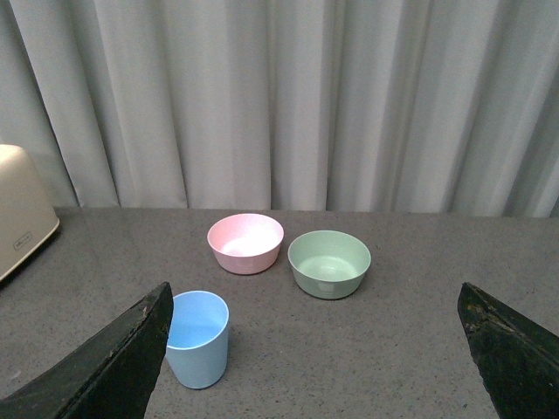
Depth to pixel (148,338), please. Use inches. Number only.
3.3
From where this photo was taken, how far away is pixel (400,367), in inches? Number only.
15.5
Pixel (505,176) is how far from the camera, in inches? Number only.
26.1
